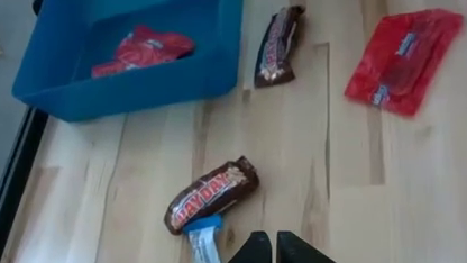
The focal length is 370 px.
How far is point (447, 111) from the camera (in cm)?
29.1
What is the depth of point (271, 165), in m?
0.329
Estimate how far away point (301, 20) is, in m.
0.381
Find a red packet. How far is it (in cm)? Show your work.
Location: (412, 38)
Opposite edges: (370, 38), (435, 72)
Span in the image = √((435 − 370)² + (72 − 38)²) = 73 px
Actual span ≈ 6.5 cm
Depth = focal length × actual span ÷ span in the image = 370 × 6.5 ÷ 73 = 32.9 cm
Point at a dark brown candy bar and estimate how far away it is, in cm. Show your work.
Location: (226, 186)
Opposite edges: (164, 220), (255, 169)
Span in the image = √((255 − 164)² + (220 − 169)²) = 104 px
Actual span ≈ 9.2 cm
Depth = focal length × actual span ÷ span in the image = 370 × 9.2 ÷ 104 = 32.7 cm
